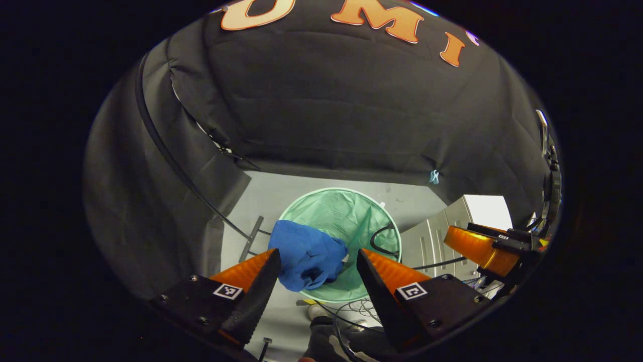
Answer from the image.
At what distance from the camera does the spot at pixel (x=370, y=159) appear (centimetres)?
roughly 94.2 centimetres
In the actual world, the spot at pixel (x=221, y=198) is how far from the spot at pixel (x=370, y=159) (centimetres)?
roughly 96.2 centimetres
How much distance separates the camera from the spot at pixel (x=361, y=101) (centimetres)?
roughly 61.1 centimetres
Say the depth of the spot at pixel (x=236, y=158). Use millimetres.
roughly 893 millimetres
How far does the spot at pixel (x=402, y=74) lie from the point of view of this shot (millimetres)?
roughly 460 millimetres
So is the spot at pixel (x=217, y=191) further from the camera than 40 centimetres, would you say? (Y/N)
Y
